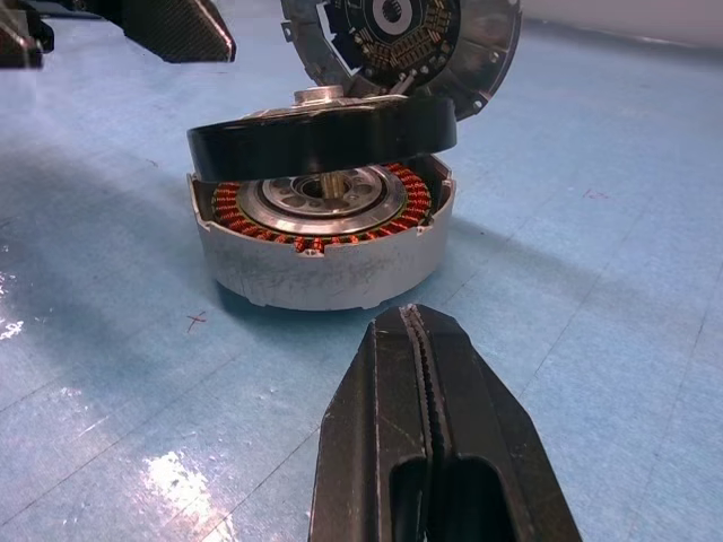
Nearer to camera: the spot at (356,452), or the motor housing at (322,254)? The spot at (356,452).
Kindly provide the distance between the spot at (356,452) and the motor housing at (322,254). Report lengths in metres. 0.078 metres.
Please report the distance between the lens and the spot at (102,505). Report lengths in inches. 4.1 inches.
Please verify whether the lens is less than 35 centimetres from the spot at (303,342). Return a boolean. True
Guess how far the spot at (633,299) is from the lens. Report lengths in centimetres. 16.3 centimetres.
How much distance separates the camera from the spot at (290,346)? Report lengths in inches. 5.7 inches.
